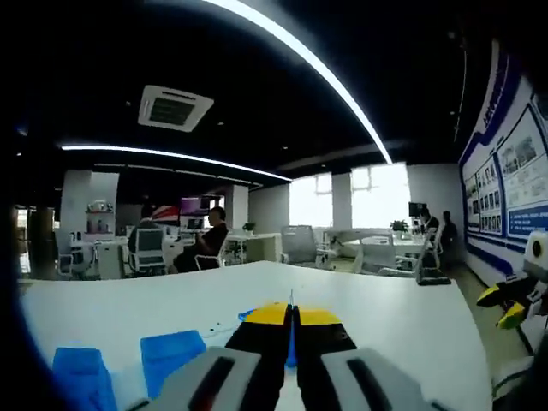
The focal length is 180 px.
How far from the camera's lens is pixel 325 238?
4.759 metres

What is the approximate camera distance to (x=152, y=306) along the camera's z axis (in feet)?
1.324

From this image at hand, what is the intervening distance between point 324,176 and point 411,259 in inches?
148.26

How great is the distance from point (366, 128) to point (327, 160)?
1.628 meters

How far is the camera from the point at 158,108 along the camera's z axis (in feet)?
4.805

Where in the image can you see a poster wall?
[514, 180]

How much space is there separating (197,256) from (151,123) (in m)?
1.994

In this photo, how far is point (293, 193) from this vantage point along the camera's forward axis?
17.590ft

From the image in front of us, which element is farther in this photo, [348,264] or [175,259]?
[348,264]

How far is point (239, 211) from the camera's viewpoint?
5817 millimetres

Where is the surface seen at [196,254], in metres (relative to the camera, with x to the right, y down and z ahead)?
(-1.112, 0.408, 2.006)

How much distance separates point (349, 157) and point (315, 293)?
3.783m

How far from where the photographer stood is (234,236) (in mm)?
4039

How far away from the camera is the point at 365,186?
4.220 m

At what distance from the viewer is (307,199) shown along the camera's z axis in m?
5.113

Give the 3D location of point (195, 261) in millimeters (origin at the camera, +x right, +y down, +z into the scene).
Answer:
(-1113, 488, 1974)

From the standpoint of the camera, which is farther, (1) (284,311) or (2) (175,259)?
(2) (175,259)
